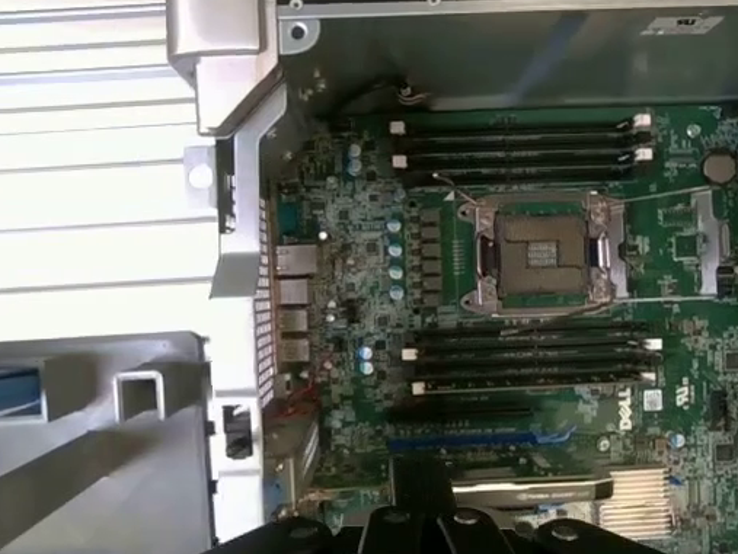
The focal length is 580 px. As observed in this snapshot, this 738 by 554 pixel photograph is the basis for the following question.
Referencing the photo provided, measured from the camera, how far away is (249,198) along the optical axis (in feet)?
0.737

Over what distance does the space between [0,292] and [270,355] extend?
0.681 feet

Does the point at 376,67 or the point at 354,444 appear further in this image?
the point at 354,444

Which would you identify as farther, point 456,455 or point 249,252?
point 456,455

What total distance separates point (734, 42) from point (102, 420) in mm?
414

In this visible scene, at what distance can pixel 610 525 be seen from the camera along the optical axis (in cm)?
34.8

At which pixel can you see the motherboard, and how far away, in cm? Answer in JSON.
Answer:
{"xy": [521, 351], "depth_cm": 35.2}

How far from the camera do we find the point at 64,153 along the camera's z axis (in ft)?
1.243

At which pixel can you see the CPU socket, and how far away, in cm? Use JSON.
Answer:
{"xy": [543, 256], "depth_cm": 35.7}

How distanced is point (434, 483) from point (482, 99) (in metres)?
0.277

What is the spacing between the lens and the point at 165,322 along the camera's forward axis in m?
0.375

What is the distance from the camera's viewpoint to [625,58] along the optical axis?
288 millimetres

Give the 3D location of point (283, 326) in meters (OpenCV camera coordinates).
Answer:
(-0.051, 0.030, 0.340)

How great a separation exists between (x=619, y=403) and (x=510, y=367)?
0.250ft

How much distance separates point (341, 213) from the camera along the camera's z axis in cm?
36.0

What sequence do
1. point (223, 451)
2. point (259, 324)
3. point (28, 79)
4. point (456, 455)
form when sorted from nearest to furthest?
point (223, 451) → point (259, 324) → point (456, 455) → point (28, 79)

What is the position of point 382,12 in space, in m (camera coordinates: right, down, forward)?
(0.005, -0.096, 0.211)

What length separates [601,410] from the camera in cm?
35.7

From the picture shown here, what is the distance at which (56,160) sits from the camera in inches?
14.91
